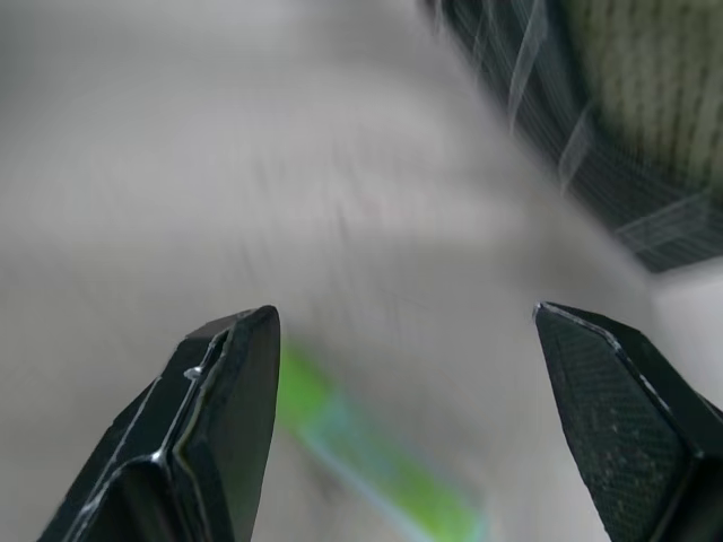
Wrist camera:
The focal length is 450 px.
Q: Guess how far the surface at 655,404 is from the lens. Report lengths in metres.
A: About 0.061 m.
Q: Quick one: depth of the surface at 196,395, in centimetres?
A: About 6.2 cm.
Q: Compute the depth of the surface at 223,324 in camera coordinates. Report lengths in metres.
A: About 0.080 m.
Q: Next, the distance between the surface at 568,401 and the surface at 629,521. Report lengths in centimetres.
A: About 2.4 cm.
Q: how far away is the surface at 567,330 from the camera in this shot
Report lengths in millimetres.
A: About 86 mm.
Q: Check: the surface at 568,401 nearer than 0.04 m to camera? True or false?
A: False.
